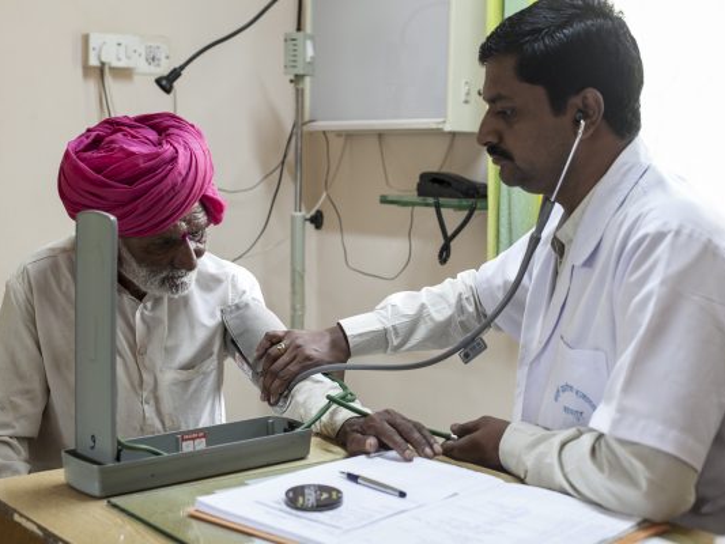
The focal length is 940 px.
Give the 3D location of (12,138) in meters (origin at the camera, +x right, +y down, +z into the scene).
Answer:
(-0.94, -0.36, 2.54)

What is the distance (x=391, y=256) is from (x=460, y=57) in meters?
0.71

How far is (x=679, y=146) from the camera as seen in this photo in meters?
2.19

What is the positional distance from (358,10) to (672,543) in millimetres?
2097

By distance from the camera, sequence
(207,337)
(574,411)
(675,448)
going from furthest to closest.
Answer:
(207,337) → (574,411) → (675,448)

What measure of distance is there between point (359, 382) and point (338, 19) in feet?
3.79

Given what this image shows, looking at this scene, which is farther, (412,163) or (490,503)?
(412,163)

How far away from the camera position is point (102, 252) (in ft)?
3.74

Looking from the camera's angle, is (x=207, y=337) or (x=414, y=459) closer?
(x=414, y=459)

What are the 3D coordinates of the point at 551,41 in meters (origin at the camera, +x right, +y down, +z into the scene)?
(0.27, -0.33, 1.35)

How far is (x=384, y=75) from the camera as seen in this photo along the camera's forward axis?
2719 millimetres

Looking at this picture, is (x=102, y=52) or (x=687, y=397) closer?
(x=687, y=397)

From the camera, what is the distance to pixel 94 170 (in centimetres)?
170

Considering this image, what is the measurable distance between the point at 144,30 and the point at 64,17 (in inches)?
9.7

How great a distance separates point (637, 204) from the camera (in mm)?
1281

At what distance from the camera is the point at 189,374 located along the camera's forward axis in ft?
5.96

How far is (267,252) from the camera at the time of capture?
3136 millimetres

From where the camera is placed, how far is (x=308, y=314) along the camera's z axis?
3.27m

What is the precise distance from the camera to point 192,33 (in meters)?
2.86

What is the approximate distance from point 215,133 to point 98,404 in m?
1.87

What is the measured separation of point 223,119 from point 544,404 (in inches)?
74.3

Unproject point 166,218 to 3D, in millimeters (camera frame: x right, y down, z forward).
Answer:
(-353, -97, 1699)

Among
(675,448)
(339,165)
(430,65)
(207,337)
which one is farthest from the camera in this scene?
(339,165)
